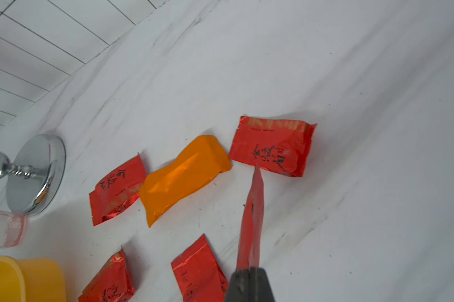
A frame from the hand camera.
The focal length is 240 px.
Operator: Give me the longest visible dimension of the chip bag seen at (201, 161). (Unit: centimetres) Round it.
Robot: 13 cm
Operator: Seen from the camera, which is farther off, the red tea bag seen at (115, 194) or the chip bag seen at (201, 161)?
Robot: the red tea bag
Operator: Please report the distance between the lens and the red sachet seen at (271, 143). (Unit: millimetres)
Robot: 274 mm
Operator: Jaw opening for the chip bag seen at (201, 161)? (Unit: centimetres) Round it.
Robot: 5 cm
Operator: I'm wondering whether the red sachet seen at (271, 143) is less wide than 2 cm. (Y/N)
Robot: N
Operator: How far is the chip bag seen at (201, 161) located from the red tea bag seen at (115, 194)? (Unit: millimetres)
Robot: 151 mm
